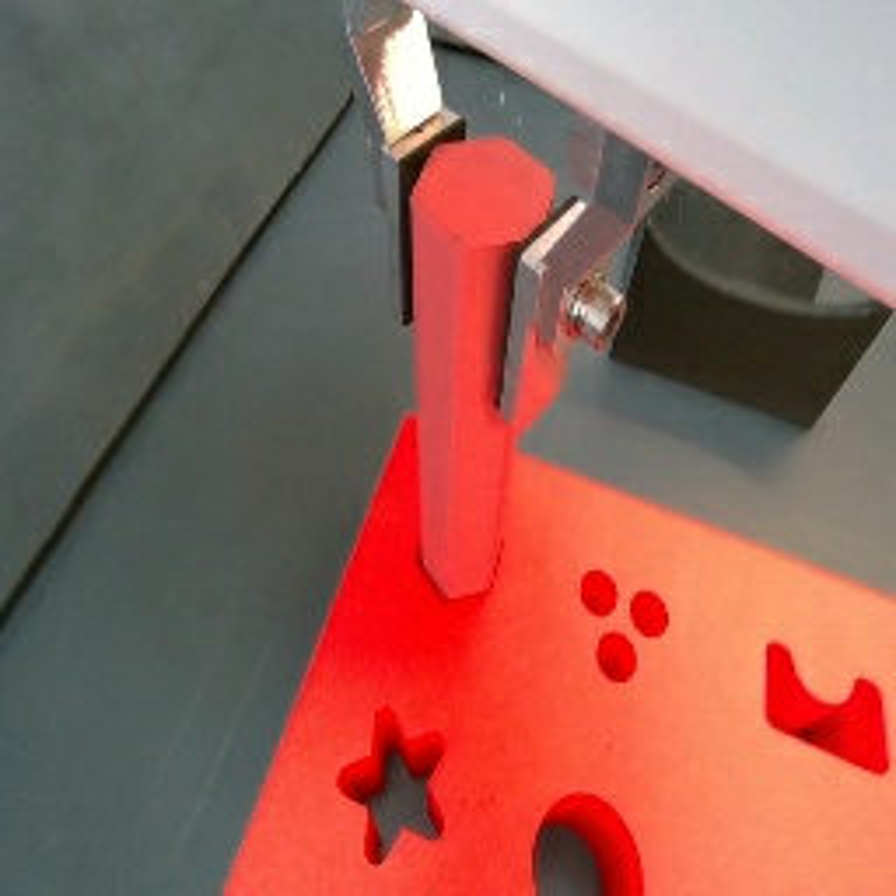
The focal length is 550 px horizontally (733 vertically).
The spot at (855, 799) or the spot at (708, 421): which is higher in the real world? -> The spot at (855, 799)
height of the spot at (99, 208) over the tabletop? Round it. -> Around 6 centimeters
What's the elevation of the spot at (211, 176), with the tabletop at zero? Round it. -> Around 4 centimeters
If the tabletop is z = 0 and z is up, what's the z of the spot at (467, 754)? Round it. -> Around 5 centimeters
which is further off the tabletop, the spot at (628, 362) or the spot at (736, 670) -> The spot at (736, 670)
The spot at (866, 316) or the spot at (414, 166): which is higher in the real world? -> The spot at (414, 166)
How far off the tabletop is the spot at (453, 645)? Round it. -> Around 5 centimeters
